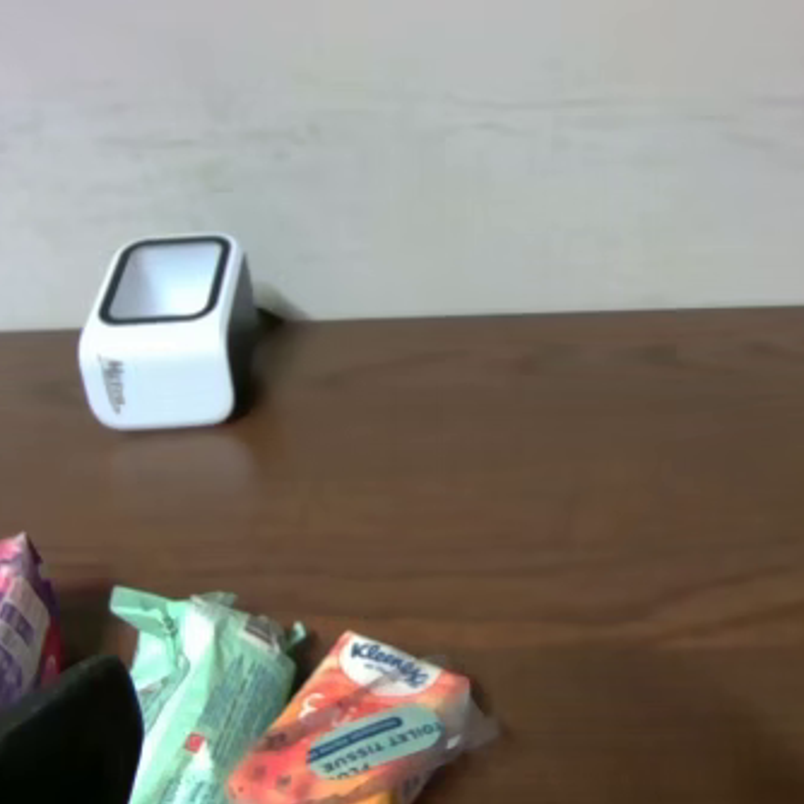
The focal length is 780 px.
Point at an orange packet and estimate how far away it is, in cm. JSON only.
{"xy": [333, 773], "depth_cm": 23.3}
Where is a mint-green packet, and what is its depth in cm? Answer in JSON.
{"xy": [210, 660], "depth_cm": 26.8}
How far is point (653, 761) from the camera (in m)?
0.269
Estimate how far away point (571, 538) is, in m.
0.375
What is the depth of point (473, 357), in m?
0.545
